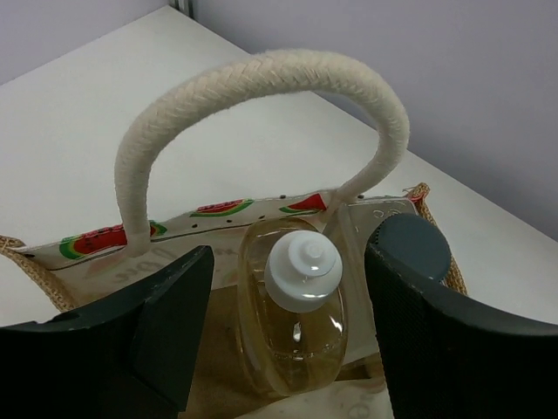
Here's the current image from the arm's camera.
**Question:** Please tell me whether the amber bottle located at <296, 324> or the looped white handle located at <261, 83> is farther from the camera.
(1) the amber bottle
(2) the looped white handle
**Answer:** 1

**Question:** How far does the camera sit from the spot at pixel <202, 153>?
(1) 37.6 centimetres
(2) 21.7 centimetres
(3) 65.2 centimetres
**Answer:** 1

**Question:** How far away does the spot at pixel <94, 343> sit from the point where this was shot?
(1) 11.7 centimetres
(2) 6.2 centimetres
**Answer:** 2

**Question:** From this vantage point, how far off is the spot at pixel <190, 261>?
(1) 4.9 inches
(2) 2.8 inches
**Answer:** 1

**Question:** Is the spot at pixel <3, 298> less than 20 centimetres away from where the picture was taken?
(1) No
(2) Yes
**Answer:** 1

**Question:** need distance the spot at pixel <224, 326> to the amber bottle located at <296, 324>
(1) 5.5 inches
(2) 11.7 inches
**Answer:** 1

